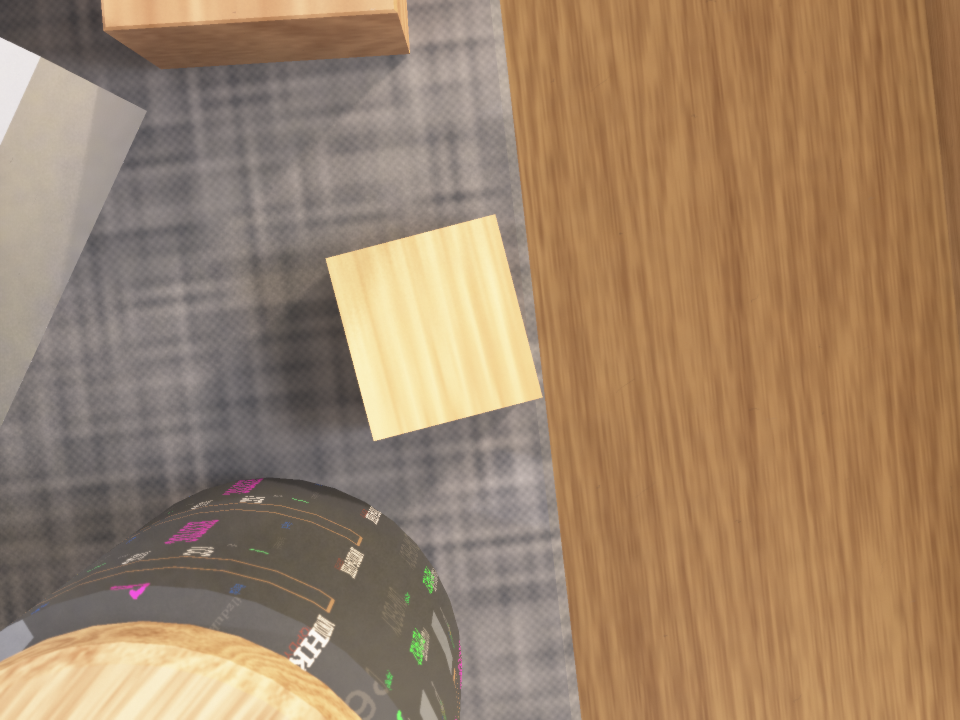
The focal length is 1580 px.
(1) Is the block at pixel column 434, row 327 less than 14 cm out from the lens?
Solution: no
(2) Report the depth difference of point column 344, row 519 with respect to point column 75, row 701.
Solution: roughly 10.1 cm
(3) Check whether the distance from the camera to point column 689, row 445 is below 50 cm.
Solution: no
(4) How far does the camera sit from point column 37, row 587?
Solution: roughly 31.3 cm
(5) Estimate the distance between the camera and point column 223, row 0.
Solution: roughly 25.9 cm
